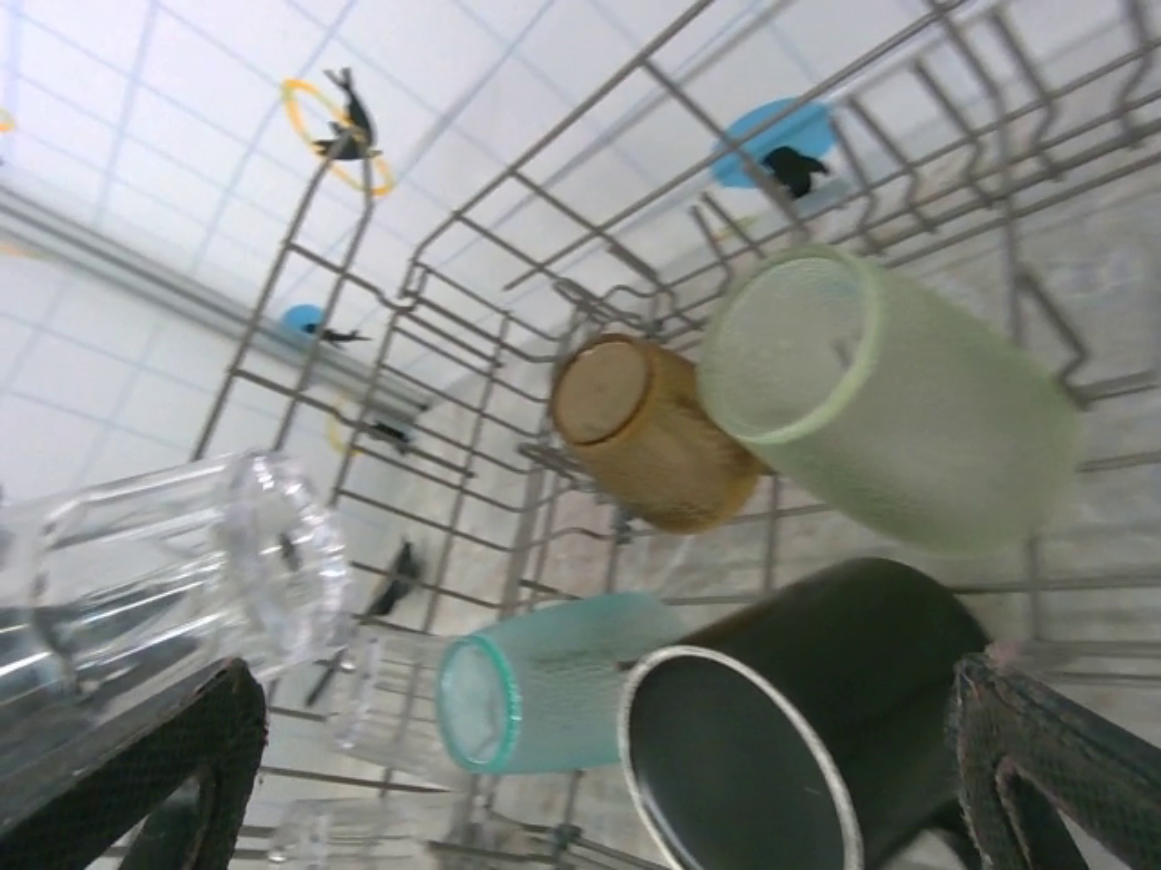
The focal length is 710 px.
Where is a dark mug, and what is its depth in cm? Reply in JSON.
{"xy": [784, 744], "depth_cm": 17.9}
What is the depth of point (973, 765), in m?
0.088
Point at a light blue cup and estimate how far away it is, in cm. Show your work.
Position in the image: (530, 687)
Edges: (552, 605), (577, 768)
Size in pixels = sqrt((577 - 552)^2 + (768 - 605)^2) = 165 px
True size: about 6.7 cm
Depth = focal length * true size / size in pixels = 710 * 6.7 / 165 = 28.8 cm
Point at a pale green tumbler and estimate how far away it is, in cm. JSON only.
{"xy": [848, 376], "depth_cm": 17.4}
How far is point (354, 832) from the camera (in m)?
0.334
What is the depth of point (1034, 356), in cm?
29.6
